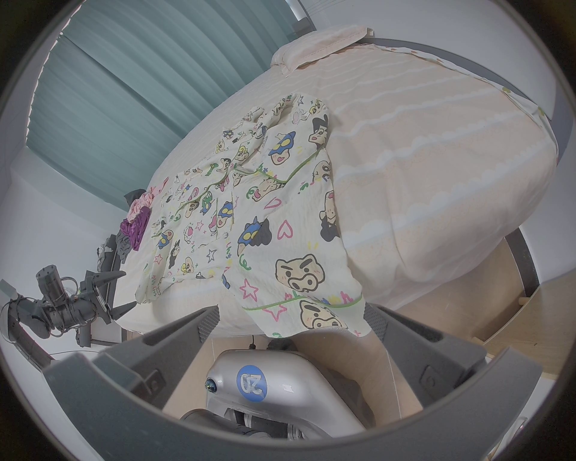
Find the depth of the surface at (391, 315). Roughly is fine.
7 cm
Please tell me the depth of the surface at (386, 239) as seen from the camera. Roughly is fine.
13 cm
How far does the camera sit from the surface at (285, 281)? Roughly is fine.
15 cm
